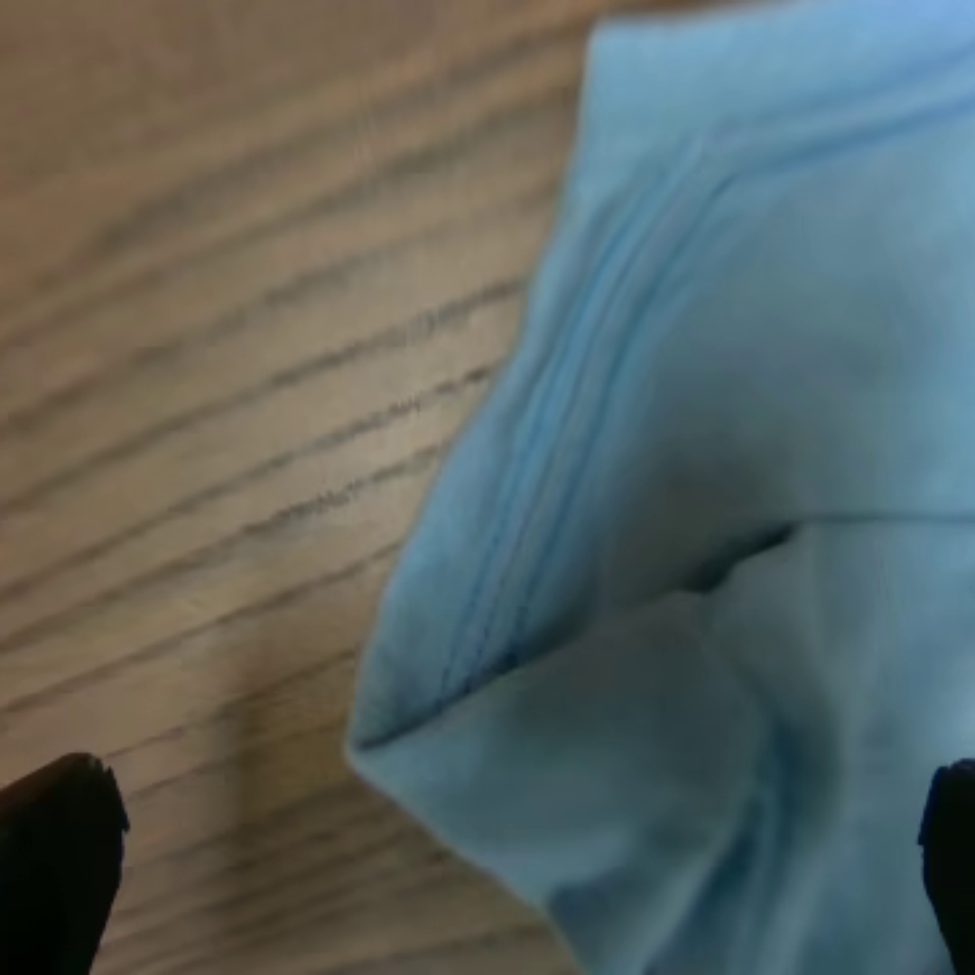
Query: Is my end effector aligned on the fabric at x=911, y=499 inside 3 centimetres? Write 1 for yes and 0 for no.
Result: 0
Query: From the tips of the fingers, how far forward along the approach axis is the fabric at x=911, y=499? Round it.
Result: 4 centimetres
